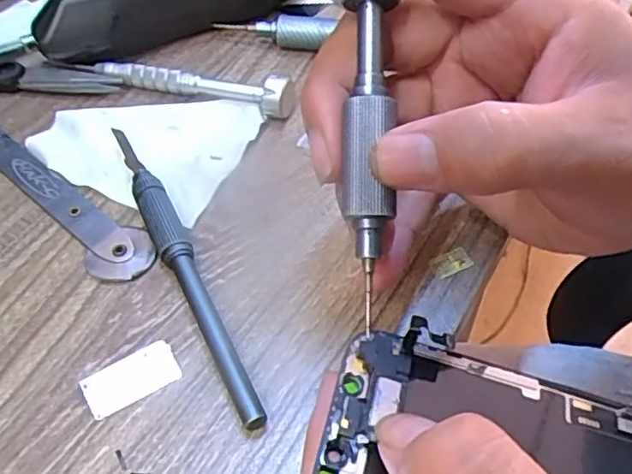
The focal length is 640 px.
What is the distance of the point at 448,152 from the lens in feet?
0.560

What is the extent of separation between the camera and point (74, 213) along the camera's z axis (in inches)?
10.39

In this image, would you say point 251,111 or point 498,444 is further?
point 251,111

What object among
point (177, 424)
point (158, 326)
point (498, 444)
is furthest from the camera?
point (158, 326)

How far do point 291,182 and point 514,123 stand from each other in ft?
0.413

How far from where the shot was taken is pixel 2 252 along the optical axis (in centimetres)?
25.7

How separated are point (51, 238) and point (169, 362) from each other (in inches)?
3.16

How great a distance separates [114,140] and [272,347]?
0.406ft

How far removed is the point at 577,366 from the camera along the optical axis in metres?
0.383

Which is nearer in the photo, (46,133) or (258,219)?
(258,219)

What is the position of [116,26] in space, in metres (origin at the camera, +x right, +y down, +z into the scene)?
(-0.098, -0.103, 0.315)

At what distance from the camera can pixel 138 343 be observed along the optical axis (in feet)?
0.753

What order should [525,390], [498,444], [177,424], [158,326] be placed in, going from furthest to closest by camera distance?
[158,326] > [177,424] > [525,390] > [498,444]

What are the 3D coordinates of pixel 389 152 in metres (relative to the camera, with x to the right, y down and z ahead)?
(0.020, -0.023, 0.176)

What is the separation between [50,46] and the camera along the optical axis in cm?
31.2

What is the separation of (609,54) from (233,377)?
15.2 centimetres

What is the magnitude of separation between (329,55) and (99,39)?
167 millimetres

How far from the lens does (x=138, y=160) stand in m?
0.282

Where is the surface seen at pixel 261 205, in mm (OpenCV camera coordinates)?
(-23, -13, 269)

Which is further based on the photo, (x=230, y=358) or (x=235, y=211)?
(x=235, y=211)

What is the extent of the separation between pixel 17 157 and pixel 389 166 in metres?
0.188

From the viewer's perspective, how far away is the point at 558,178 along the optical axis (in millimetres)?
173

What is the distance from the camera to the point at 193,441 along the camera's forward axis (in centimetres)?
20.7
